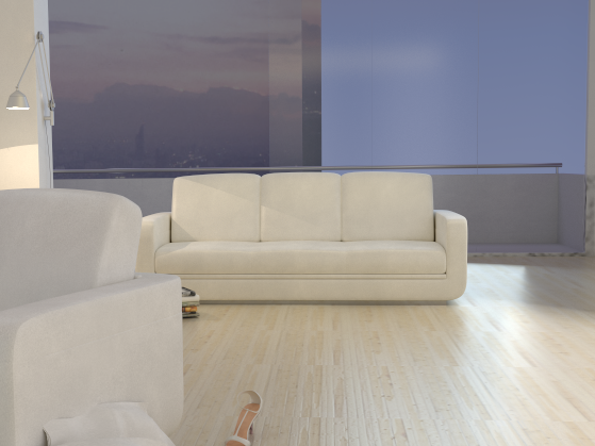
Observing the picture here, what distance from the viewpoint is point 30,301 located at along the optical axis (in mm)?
2820

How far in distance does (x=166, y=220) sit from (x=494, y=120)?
154 inches

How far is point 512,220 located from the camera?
926 centimetres

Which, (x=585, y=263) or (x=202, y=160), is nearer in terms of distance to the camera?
(x=585, y=263)

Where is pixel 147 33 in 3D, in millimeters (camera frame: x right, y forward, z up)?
(-2296, 14385, 2894)

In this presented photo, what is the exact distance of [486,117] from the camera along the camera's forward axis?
9203 millimetres

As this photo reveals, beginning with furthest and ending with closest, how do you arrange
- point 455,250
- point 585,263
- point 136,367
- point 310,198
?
point 585,263 → point 310,198 → point 455,250 → point 136,367

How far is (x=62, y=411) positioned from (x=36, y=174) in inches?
184

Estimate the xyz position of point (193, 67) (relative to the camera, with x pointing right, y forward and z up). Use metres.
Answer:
(-1.65, 14.92, 2.45)

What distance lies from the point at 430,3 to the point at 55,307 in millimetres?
7416

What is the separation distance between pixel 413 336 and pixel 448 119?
178 inches

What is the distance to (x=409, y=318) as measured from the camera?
5.64 m

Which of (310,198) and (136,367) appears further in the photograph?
(310,198)

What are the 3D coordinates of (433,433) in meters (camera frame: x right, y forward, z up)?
(0.46, 3.26, -0.72)

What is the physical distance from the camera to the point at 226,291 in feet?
20.3

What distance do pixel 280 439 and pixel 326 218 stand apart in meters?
3.61

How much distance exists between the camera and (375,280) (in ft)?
20.2

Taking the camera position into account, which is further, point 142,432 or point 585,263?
point 585,263

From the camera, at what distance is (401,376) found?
13.5 feet

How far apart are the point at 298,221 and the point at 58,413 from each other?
14.5ft

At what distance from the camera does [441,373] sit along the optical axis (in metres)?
4.19

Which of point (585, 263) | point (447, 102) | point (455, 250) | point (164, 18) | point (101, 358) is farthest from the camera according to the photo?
point (164, 18)

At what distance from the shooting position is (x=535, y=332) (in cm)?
519
